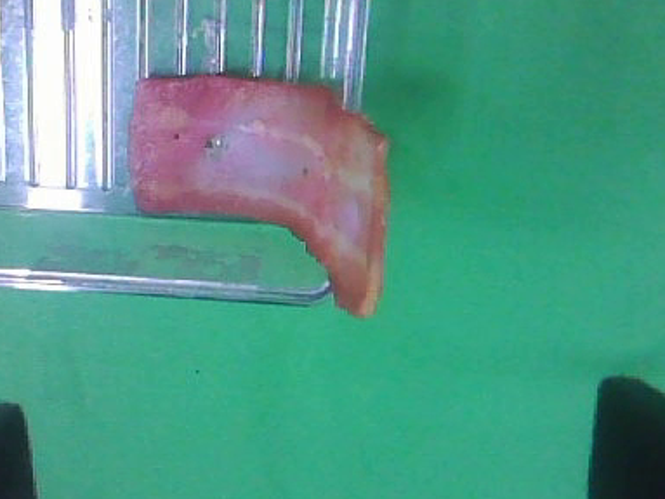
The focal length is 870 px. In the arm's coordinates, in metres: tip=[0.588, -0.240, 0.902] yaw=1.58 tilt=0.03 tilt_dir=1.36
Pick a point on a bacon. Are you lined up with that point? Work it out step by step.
Bacon: pixel (259, 150)
Spot straight below the gripper: (272, 155)
Gap right in the image ~ -0.004 m
Gap up in the image ~ 0.001 m
Image right, in the arm's axes = (cos(yaw), sin(yaw)) = (cos(1.58), sin(1.58)) = (-0.009, 1.000)
Image up, in the arm's axes = (-sin(yaw), cos(yaw)) = (-1.000, -0.009)
Move = gap right * image right + gap up * image up = -0.004 * (-0.009, 1.000) + 0.001 * (-1.000, -0.009) = (-0.001, -0.004) m
Target = tip + move = (0.588, -0.240) + (-0.001, -0.004) = (0.587, -0.244) m
Distance to move = sqrt((-0.001)**2 + (-0.004)**2) = 0.004 m
Lined up (within 0.02 m)? 0.004 < 0.02, so yes
